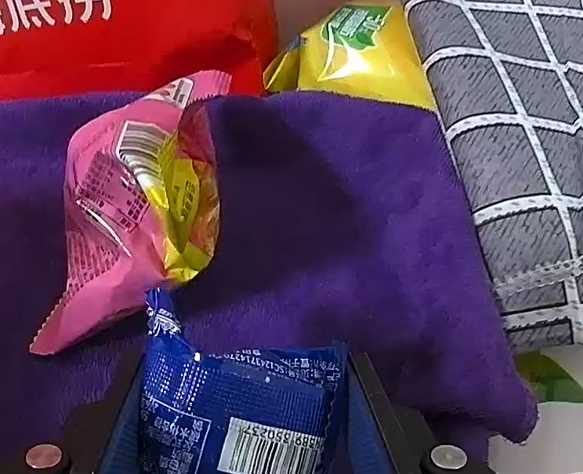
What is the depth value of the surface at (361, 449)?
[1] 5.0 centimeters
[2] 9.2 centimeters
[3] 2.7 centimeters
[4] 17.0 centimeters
2

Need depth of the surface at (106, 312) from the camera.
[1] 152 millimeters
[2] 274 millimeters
1

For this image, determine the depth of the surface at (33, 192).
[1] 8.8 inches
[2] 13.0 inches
1

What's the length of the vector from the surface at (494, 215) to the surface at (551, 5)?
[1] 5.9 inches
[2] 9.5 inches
1

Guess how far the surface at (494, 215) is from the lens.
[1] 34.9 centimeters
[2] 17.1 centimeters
2

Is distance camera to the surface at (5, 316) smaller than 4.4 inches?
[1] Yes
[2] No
2

